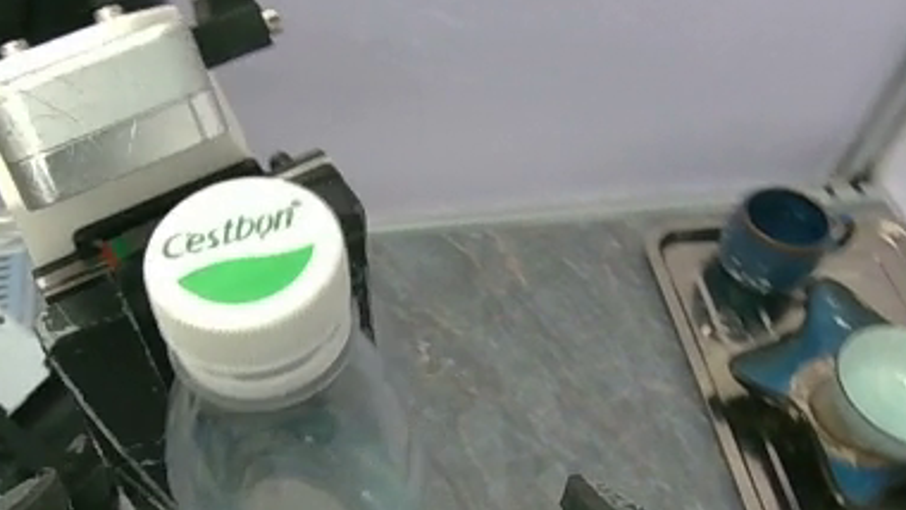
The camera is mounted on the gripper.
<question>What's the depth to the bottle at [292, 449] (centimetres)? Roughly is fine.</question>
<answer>The bottle at [292, 449] sits about 17 cm away.</answer>
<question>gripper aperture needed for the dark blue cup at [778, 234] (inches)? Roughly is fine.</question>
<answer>It's about 4 in across.</answer>
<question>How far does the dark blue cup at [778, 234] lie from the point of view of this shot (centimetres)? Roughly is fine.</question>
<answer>80 cm.</answer>
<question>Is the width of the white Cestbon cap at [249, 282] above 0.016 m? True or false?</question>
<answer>true</answer>
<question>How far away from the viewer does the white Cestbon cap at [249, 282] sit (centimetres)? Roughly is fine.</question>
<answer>The depth is 15 cm.</answer>
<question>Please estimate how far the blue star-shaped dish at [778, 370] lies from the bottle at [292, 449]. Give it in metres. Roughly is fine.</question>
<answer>0.66 m or so.</answer>
